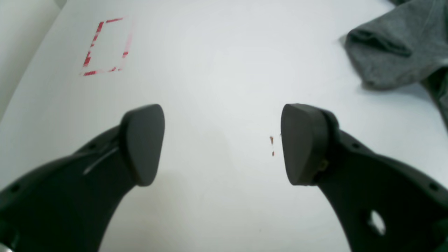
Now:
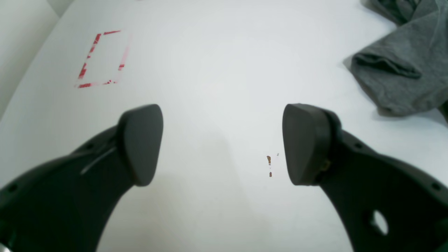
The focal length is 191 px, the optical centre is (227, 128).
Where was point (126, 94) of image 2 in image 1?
[131, 81]
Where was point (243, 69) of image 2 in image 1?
[246, 55]
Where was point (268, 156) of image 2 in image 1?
[271, 137]
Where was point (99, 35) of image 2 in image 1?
[102, 23]
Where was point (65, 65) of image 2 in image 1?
[69, 54]
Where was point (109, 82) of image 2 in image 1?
[114, 69]
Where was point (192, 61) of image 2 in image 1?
[195, 48]
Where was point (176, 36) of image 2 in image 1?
[178, 23]
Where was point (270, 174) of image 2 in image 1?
[272, 153]
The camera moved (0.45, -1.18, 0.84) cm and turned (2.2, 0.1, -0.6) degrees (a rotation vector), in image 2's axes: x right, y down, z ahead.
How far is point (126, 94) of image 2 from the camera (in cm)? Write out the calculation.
Match in image 1: (131, 81)
Lens distortion: small
With the camera's turn undone = (131, 81) rotated by (-2.2, -0.1, 0.6) degrees = (132, 88)
Disparity in x = 132 - 126 = 6 px, too small to triangulate
Estimated depth ~ 28.9 cm
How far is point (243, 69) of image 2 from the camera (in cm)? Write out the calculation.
Match in image 1: (246, 55)
Lens distortion: small
With the camera's turn undone = (246, 55) rotated by (-2.2, -0.1, 0.6) degrees = (246, 63)
Disparity in y = 63 - 69 = -6 px, too small to triangulate
Estimated depth ~ 26.6 cm
